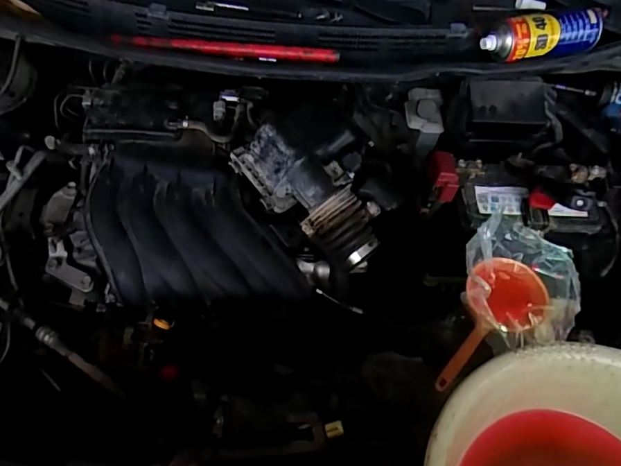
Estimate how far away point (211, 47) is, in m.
0.73
